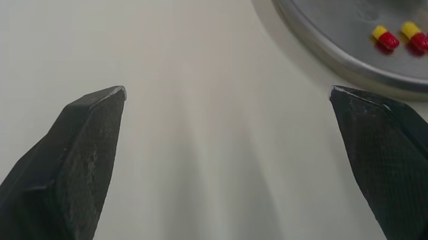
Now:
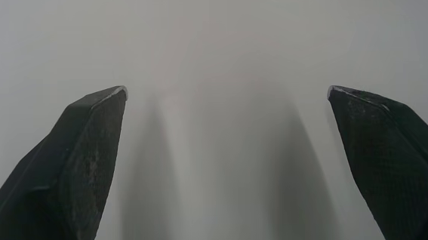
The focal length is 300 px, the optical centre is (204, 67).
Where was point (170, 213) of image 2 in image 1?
out of view
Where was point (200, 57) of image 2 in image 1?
[226, 219]
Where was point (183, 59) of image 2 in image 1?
[209, 221]
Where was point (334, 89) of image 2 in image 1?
on the gripper
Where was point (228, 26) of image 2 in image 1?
[252, 181]
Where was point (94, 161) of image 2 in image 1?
on the gripper
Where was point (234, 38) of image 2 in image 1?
[259, 197]
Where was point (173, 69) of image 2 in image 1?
[199, 234]
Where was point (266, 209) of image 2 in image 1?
out of view
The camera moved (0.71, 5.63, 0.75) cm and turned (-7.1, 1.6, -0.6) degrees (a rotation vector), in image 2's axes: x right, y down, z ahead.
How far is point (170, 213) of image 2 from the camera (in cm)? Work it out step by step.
In image 1: out of view, so can't triangulate
Depth ≈ 10.7 cm
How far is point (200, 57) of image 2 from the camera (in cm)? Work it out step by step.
In image 1: (226, 219)
Lens distortion: small
Without the rotation = (226, 219) rotated by (7.1, -1.6, 0.6) degrees = (215, 175)
Shift in y = 175 − 57 = 118 px
Pixels from centre = 175 − 67 = 108 px
Depth = (focal length × move down − pixels from centre × move ahead) ÷ shift = (300 × 5.63 − 108 × 0.75) ÷ 118 = (1689 − 81) ÷ 118 = 1608 ÷ 118 = 13.6 cm
